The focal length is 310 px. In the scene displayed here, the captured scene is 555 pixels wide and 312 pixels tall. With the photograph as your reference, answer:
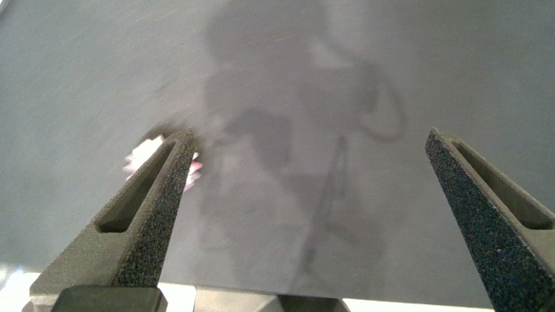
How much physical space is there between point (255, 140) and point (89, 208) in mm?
174

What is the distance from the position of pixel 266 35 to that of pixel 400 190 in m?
0.18

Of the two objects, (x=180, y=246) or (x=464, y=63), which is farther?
(x=180, y=246)

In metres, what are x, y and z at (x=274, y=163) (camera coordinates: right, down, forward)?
(-0.002, 0.006, 0.268)

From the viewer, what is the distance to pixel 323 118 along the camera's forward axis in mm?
246

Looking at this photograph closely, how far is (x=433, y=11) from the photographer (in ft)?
0.68

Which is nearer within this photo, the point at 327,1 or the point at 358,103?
the point at 327,1

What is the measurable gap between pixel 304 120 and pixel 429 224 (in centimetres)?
17.5

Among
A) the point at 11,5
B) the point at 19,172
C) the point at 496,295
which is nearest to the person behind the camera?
the point at 496,295

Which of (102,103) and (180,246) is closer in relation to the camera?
(102,103)

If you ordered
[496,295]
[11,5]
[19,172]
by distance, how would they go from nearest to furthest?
[496,295] → [11,5] → [19,172]

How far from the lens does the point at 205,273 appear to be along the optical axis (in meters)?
0.34

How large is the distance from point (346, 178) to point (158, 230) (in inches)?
8.26

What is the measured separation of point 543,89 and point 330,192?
0.611 ft

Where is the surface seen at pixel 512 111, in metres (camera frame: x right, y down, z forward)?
(0.190, -0.036, 0.245)

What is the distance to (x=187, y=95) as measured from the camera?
0.772 ft

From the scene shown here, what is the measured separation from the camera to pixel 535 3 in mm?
204

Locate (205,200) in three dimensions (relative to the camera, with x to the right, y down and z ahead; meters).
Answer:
(-0.067, 0.041, 0.288)

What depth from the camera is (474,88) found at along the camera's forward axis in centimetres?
23.4

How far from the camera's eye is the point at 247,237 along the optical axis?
0.31 m

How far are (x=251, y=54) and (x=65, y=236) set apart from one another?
0.26 metres

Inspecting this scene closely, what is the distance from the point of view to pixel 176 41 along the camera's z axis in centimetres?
21.5

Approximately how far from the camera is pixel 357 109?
0.24 m
